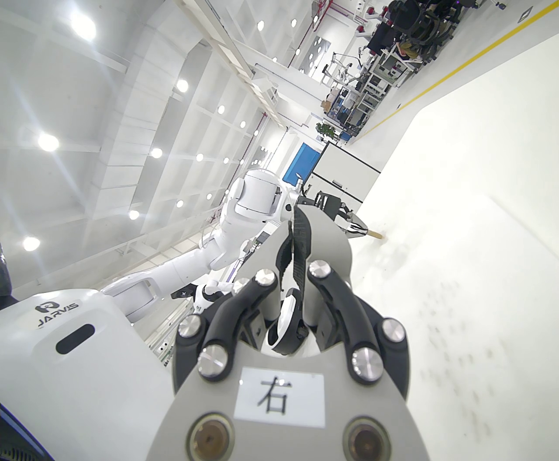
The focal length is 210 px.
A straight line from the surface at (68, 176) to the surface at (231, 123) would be 4.2 m long.
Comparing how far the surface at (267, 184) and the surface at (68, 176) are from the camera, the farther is the surface at (68, 176).
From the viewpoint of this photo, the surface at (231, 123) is 6.1 m away.
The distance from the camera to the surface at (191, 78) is 4.2 m.
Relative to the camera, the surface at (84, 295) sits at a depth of 0.4 m.
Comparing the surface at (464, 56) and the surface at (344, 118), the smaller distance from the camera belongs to the surface at (464, 56).
